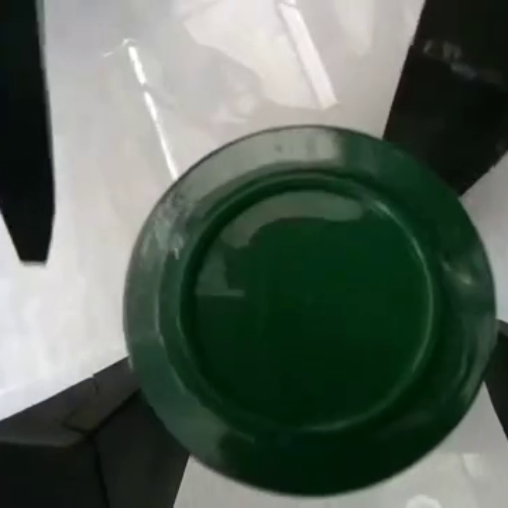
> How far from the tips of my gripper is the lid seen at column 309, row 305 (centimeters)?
4.7
